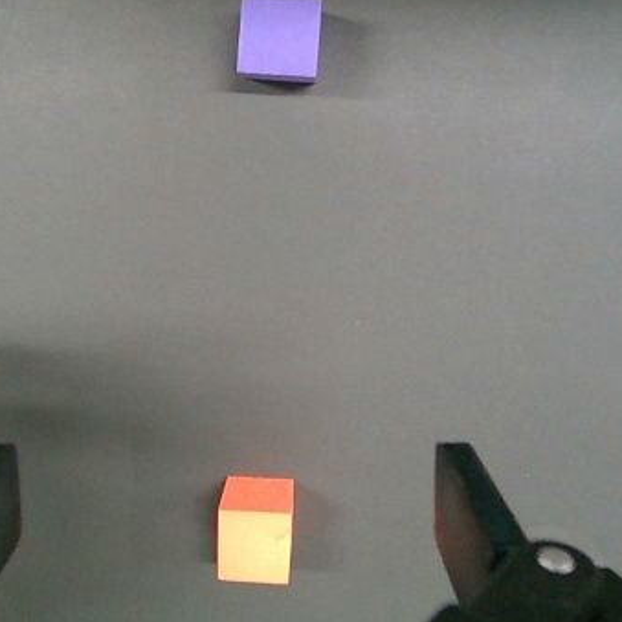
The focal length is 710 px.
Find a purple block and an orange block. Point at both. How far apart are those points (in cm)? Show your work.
Purple block: pixel (279, 35), depth: about 53.4 cm
Orange block: pixel (257, 531), depth: about 58.0 cm
Difference across the image: about 39.4 cm
Depth difference = 58.0 - 53.4 = 4.6 cm
Total distance = sqrt(difference across the image^2 + depth difference^2) = sqrt(39.4^2 + 4.6^2) = 39.7 cm
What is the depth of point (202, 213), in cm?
61.3
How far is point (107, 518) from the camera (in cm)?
65.1
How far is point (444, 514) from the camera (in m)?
0.14
